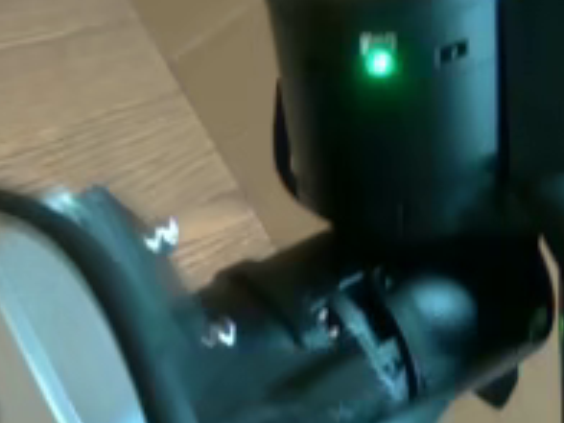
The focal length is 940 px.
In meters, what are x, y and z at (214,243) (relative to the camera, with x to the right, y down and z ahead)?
(-0.069, 0.033, 0.937)

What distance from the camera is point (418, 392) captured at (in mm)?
224

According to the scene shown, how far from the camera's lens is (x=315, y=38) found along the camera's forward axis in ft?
0.66

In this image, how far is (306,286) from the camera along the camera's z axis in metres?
0.22

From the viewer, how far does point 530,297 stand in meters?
0.24

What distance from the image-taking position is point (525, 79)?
0.20 metres

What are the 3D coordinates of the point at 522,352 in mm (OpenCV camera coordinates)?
(62, 37, 243)

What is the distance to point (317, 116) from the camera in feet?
0.69

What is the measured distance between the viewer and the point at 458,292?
0.750 feet

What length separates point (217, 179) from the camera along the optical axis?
99.7cm

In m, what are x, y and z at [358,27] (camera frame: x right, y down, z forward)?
(0.015, -0.037, 0.194)

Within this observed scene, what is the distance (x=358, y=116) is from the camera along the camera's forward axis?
0.20 metres
